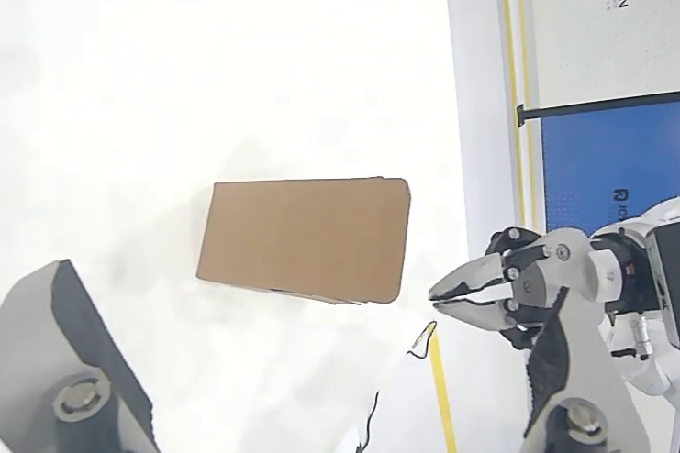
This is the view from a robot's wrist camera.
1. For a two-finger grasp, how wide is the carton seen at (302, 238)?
8.0 centimetres
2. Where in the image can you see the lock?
not in frame
